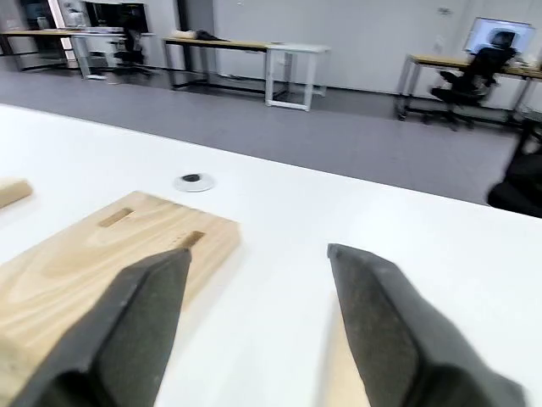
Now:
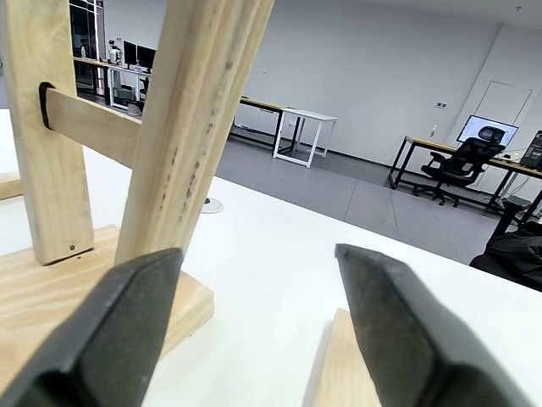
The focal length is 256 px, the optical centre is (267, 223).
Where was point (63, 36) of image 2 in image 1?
out of view
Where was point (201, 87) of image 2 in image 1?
moved
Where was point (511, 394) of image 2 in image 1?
on the gripper
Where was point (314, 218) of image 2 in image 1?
[314, 178]
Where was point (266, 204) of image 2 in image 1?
[260, 171]
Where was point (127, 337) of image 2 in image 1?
on the gripper
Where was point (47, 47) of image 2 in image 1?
out of view
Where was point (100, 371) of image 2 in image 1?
on the gripper
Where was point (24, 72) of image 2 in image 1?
out of view
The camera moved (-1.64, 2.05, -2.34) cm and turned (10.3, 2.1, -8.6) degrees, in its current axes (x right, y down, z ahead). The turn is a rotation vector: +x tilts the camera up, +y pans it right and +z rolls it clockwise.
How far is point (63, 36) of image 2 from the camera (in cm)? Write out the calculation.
Match in image 1: out of view, so can't triangulate
Depth: about 15.7 cm
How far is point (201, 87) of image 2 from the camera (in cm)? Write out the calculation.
Match in image 1: it moved, so can't triangulate
Depth: about 9.9 cm
